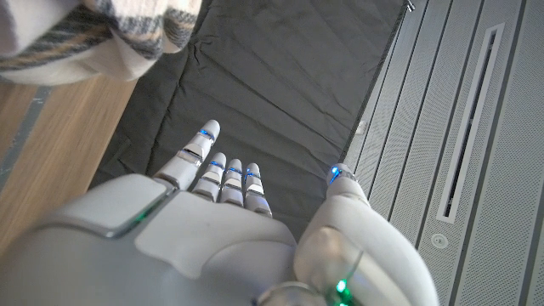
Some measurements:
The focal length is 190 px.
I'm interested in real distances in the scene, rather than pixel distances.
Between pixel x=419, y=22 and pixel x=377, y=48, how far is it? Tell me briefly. Close to 122 cm.
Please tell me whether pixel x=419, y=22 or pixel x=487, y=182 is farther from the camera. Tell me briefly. Pixel x=419, y=22 is further away.
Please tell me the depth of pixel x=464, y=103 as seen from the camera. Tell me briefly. The depth is 121 cm.
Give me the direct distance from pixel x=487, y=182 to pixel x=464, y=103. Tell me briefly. That's roughly 49 cm.
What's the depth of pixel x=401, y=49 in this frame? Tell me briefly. The depth is 167 cm.
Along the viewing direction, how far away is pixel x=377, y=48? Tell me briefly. Estimated at 91 cm.
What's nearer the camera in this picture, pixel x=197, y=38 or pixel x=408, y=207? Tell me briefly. Pixel x=197, y=38 is closest.
